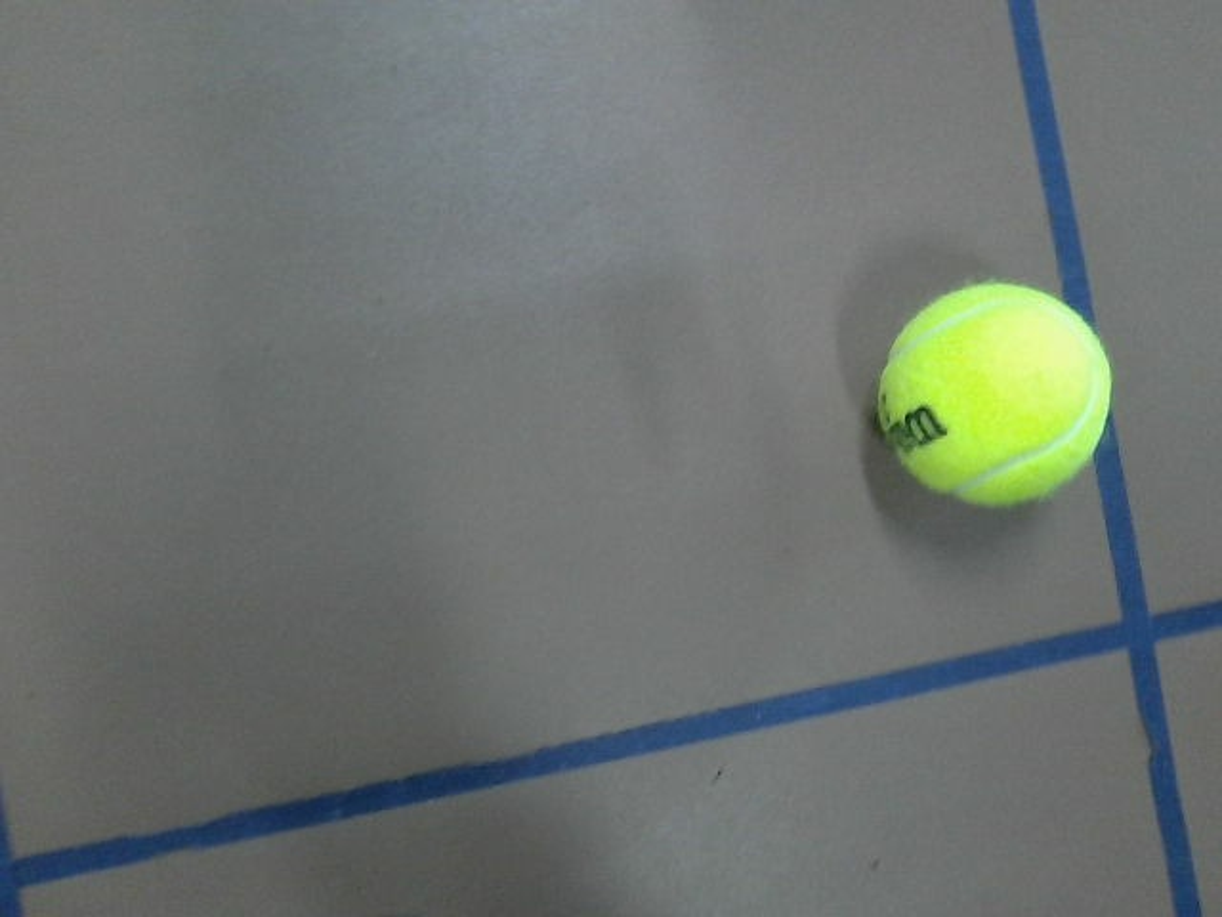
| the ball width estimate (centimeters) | 6.5 |
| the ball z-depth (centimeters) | 25.5 |
